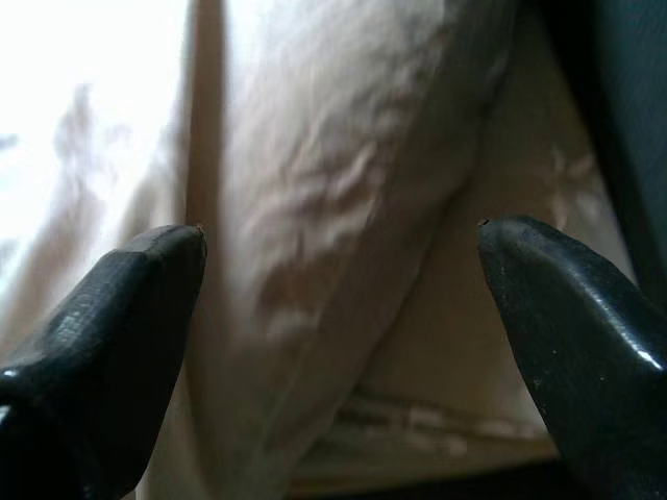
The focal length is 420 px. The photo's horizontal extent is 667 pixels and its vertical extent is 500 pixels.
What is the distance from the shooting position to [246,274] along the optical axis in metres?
0.16

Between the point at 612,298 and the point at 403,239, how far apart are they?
0.510 ft

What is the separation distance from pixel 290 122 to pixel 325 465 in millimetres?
199

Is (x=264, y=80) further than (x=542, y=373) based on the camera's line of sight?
Yes

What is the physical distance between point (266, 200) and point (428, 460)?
7.49 inches

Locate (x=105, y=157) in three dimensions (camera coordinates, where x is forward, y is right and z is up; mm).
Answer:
(196, -108, 42)

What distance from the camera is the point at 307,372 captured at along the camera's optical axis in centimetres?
17.9

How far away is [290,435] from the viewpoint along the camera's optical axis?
0.602 feet

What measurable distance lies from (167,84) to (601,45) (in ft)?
0.97

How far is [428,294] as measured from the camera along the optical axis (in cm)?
26.6

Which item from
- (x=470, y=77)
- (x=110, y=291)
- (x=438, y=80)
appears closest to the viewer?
(x=110, y=291)

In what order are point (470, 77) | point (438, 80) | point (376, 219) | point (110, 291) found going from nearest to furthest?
point (110, 291) < point (376, 219) < point (438, 80) < point (470, 77)

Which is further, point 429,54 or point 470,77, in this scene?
point 470,77

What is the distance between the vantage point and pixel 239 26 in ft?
0.73

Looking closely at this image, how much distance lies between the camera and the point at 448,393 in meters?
0.25

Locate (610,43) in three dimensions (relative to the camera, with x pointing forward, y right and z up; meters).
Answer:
(0.286, 0.191, 0.140)

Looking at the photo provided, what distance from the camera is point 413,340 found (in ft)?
0.85

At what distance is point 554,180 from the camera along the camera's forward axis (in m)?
0.30

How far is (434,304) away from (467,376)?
47mm

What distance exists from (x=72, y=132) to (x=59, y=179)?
3.0cm

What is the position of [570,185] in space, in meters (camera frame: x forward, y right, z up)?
(0.302, 0.173, 0.043)

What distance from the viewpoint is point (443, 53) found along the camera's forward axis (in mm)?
226
